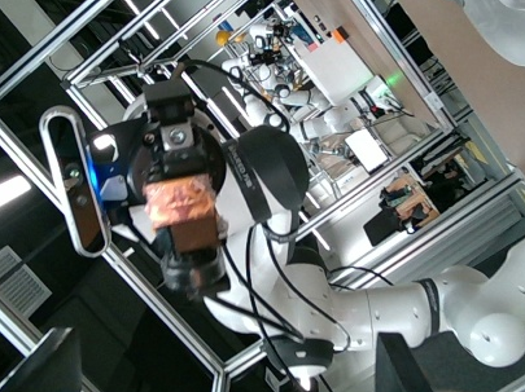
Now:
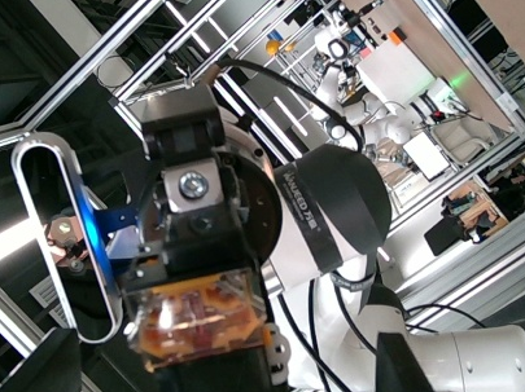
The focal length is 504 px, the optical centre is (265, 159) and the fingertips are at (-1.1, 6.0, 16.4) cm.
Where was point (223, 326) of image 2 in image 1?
[194, 206]
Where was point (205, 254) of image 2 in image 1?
[184, 167]
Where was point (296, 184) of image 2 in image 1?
[237, 154]
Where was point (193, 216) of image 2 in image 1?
[177, 152]
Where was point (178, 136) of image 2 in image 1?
[167, 109]
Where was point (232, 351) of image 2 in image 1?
[198, 219]
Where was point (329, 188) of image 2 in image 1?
[263, 157]
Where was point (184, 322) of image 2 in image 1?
[174, 203]
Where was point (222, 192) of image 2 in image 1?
[193, 140]
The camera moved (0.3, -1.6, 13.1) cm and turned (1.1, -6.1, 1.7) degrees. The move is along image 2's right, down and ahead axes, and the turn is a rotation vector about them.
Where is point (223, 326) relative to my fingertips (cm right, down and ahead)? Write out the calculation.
Same point in image 1: (194, 206)
Lens distortion: small
With the camera's turn undone = (194, 206) rotated by (-1.1, 6.1, -1.7) degrees = (250, 217)
Shift in y = 217 − 326 = -109 px
Pixels from centre = 217 − 159 = 58 px
Depth = (focal length × move down − pixels from centre × move ahead) / shift = (504 × (-1.6) − 58 × 13.1) / (-109) = (-806.4 − 759.8) / (-109) = -1566.2 / (-109) = 14.4 cm
Right of the camera = (x − centre x) × depth / focal length = (223 − 265) × 14.4 / 504 = -1.2 cm
Down from the camera = (y − centre y) × depth / focal length = (326 − 159) × 14.4 / 504 = 4.8 cm
Offset = (right, down, depth) − fingertips = (-1.2, 4.8, 14.4) − (-1.1, 6.0, 16.4) = (-0.1, -1.2, -2.0) cm
Between the fingers? maybe
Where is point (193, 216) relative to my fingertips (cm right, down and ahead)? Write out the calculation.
Same point in image 1: (177, 152)
Lens distortion: small
With the camera's turn undone = (177, 152) rotated by (-1.1, 6.1, -1.7) degrees = (231, 164)
Shift in y = 164 − 216 = -52 px
Pixels from centre = 164 − 159 = 5 px
Depth = (focal length × move down − pixels from centre × move ahead) / shift = (504 × (-1.6) − 5 × 13.1) / (-52) = (-806.4 − 65.5) / (-52) = -871.9 / (-52) = 16.8 cm
Right of the camera = (x − centre x) × depth / focal length = (193 − 265) × 16.8 / 504 = -2.4 cm
Down from the camera = (y − centre y) × depth / focal length = (216 − 159) × 16.8 / 504 = 1.9 cm
Offset = (right, down, depth) − fingertips = (-2.4, 1.9, 16.8) − (-1.1, 6.0, 16.4) = (-1.3, -4.1, 0.4) cm
Between the fingers? no
